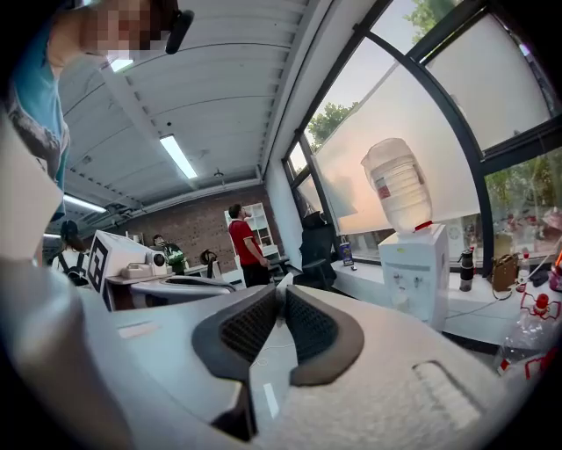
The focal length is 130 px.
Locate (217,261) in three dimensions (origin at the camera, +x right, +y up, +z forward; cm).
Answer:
(-162.1, -101.0, 307.9)

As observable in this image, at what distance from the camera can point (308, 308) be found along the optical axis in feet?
0.23

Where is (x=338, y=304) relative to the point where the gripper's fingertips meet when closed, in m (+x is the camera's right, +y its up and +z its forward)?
(0.039, 0.006, -0.042)

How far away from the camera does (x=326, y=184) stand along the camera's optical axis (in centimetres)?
180.2

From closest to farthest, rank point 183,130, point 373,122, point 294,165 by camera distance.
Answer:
point 373,122
point 183,130
point 294,165

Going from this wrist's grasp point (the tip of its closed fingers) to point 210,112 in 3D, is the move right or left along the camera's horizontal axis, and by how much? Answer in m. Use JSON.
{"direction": "left", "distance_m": 0.958}

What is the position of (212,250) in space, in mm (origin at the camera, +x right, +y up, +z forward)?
(-1734, -746, 3092)

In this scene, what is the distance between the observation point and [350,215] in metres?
1.53

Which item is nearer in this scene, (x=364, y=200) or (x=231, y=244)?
(x=364, y=200)

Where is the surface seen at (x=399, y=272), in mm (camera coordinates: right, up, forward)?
(571, -251, 500)

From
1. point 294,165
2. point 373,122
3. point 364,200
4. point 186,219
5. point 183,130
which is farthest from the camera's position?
point 186,219

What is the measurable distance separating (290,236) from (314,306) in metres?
2.92

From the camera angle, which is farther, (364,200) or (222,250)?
(222,250)

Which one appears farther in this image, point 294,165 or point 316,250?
point 294,165

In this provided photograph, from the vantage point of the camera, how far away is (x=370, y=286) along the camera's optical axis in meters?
1.02

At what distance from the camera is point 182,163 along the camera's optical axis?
170.0 centimetres

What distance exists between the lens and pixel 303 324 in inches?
2.93

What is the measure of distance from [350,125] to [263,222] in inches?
108.55

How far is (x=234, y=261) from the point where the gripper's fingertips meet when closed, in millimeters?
3458

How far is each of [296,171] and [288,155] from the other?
405 mm

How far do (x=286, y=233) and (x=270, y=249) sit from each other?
54.6 cm

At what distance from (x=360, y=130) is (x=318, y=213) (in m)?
0.97

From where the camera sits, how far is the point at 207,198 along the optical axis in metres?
3.17

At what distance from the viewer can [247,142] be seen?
228.6 centimetres

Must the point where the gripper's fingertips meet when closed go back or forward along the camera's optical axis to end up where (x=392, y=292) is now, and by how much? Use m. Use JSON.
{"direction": "forward", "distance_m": 0.438}

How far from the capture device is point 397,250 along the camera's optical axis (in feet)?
1.64

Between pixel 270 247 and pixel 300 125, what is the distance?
257.1 centimetres
